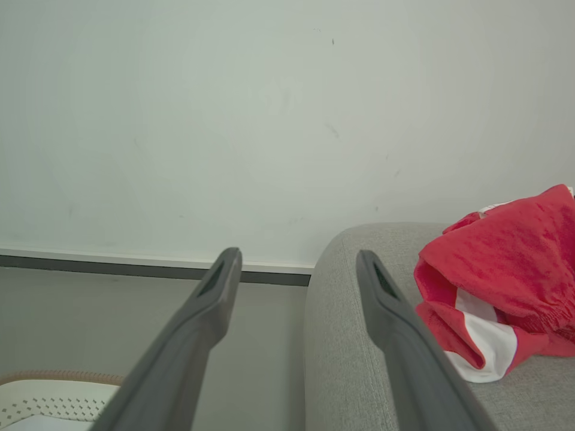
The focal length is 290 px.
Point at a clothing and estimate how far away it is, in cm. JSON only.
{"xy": [554, 270], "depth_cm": 21.6}
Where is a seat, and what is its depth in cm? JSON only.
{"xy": [351, 335], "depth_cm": 30.8}
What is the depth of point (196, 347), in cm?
7.3
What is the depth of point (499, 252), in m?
0.23
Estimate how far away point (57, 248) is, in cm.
78.0
